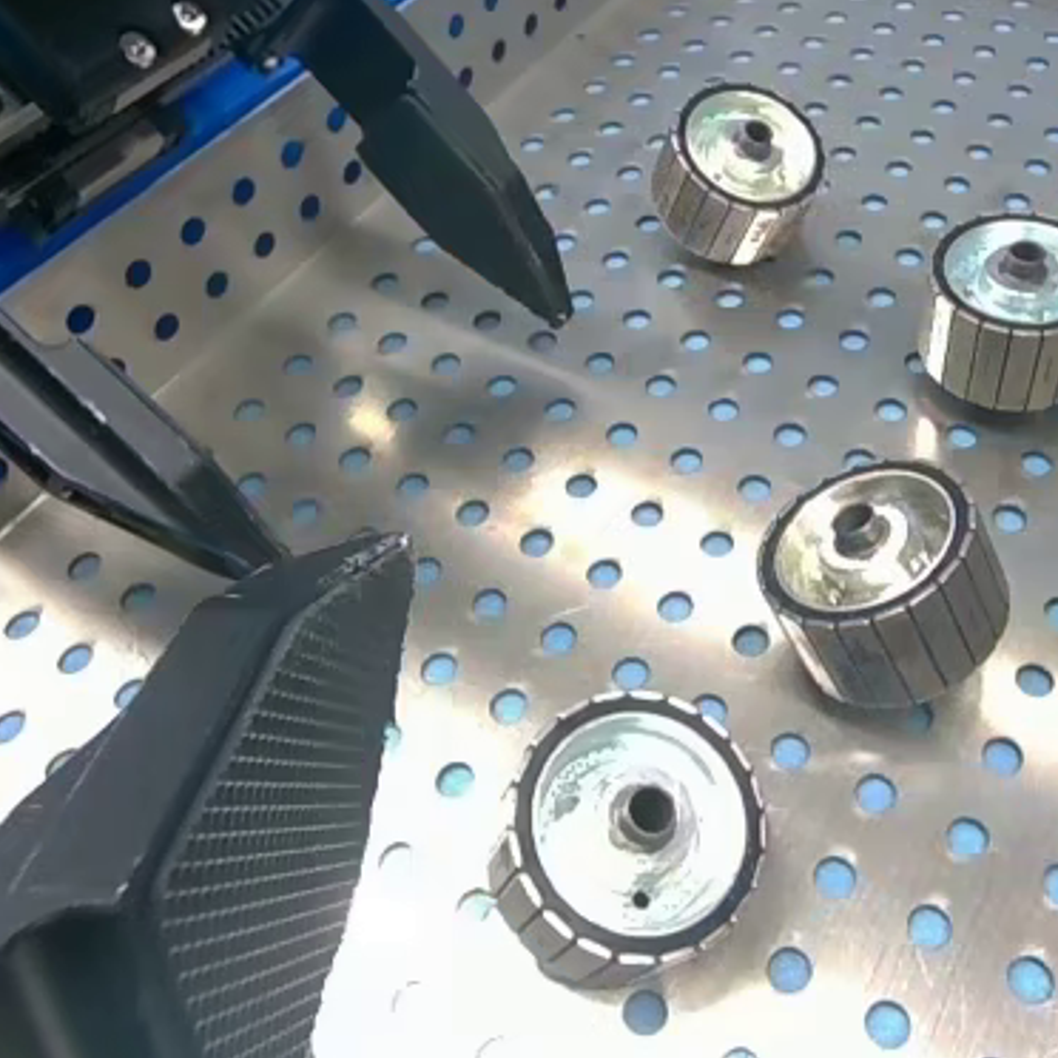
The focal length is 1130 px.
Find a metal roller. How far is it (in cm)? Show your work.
Position in the image: (885, 587)
Opposite edges: (830, 482), (948, 690)
Apparent size = √((948 - 830)² + (690 - 482)²) = 239 px
True size ≈ 4.2 cm
Distance from the camera = focal length × true size / apparent size = 1130 × 4.2 / 239 = 19.9 cm
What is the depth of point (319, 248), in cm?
29.0
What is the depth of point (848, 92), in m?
0.327
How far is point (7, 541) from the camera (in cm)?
23.2
